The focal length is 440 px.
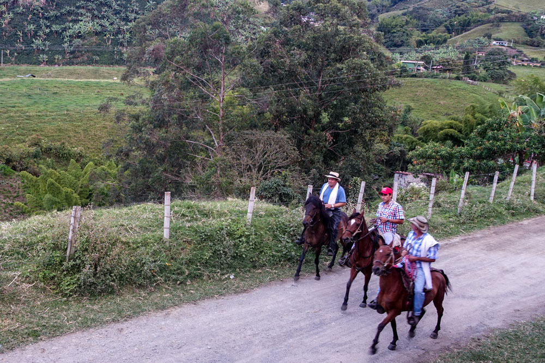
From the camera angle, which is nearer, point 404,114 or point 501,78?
point 404,114

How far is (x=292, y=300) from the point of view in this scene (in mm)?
7941

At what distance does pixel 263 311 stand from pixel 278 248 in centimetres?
228

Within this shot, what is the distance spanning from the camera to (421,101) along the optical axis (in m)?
61.1

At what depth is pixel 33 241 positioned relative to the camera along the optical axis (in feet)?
26.9

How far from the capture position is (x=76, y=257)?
7684 millimetres

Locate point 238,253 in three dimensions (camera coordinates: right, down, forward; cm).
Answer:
(-69, 149, 902)

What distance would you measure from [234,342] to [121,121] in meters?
27.5

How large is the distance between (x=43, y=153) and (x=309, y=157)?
26.0m

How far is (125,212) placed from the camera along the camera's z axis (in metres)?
10.4

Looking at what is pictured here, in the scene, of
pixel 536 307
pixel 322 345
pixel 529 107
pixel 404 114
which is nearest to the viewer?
pixel 322 345

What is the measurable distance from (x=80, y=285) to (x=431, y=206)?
970cm

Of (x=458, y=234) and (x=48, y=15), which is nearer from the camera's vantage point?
(x=458, y=234)

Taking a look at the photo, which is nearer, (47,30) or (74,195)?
(74,195)

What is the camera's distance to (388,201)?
786 cm

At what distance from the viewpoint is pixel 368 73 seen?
23219 millimetres

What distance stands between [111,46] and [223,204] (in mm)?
67927

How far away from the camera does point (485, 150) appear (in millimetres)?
20562

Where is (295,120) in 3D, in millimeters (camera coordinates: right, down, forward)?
(1289, -3493, 24953)

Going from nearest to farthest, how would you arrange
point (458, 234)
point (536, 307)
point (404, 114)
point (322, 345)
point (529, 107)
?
point (322, 345) < point (536, 307) < point (458, 234) < point (529, 107) < point (404, 114)

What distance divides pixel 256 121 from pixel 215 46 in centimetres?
542

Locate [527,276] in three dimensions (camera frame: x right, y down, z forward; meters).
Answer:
(5.62, 2.09, 9.63)

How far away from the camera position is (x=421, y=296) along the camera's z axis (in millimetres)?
6312
